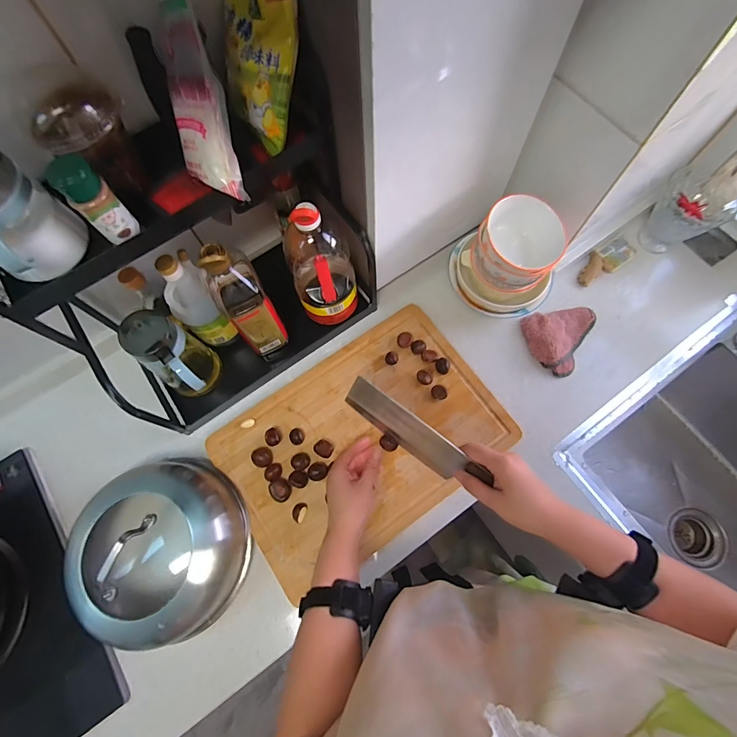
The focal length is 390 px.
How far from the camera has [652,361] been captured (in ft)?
2.298

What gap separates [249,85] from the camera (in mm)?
426

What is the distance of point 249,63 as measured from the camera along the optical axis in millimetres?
408

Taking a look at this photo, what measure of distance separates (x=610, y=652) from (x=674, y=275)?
29.99 inches

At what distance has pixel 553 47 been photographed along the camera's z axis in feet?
1.547

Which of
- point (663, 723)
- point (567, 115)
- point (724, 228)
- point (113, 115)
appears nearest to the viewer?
point (663, 723)

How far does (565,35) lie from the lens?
455 mm

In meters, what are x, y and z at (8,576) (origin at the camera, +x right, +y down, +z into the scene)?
(-0.518, 0.299, 0.559)

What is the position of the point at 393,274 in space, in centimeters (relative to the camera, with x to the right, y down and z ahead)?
(4.9, -18.3, 75.7)

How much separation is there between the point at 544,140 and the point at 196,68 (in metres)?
0.496

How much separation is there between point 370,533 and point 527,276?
44.6 cm

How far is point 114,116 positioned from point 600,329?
0.759 m

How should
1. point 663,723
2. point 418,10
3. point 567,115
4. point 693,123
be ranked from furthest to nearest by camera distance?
point 418,10, point 693,123, point 567,115, point 663,723

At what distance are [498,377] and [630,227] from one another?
0.417 metres

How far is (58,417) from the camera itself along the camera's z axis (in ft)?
2.231

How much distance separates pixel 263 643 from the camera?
1.824 ft

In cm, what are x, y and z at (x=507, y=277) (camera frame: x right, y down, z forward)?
(20.9, -13.6, 58.5)

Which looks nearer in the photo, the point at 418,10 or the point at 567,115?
the point at 567,115

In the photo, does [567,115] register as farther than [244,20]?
Yes

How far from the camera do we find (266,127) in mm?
439

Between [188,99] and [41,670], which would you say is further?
[41,670]

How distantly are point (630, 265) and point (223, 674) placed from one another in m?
0.992

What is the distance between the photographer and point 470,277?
67.2 cm
